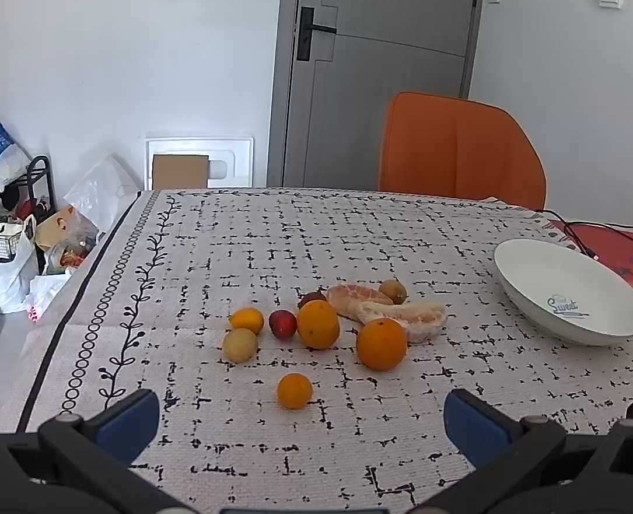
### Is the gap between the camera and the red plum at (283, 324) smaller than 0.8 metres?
yep

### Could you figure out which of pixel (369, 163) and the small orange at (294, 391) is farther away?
pixel (369, 163)

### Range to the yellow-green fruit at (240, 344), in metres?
roughly 0.323 metres

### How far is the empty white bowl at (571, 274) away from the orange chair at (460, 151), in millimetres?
roughly 576 millimetres

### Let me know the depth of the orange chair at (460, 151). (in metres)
roughly 1.000 metres

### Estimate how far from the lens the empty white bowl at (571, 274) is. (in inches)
roughly 19.5 inches

